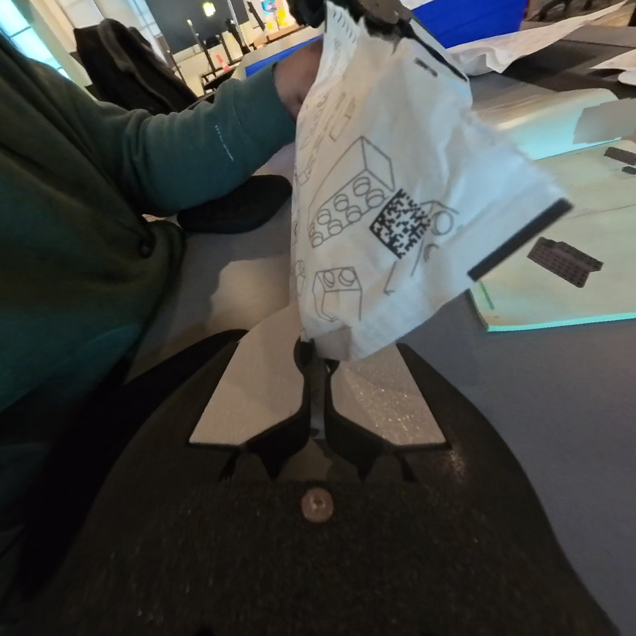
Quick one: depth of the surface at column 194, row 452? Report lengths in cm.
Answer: 6.2
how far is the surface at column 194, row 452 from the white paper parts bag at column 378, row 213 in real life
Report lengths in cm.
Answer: 7.2
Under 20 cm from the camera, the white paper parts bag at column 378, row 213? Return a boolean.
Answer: true
